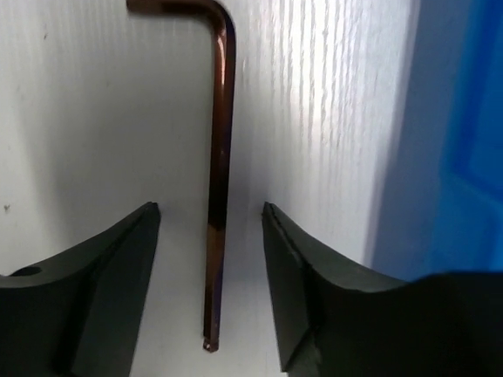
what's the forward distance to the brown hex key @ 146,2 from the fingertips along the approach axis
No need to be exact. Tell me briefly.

Still 5 cm.

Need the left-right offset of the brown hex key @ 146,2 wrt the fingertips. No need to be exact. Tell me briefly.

Probably 2 cm to the left.

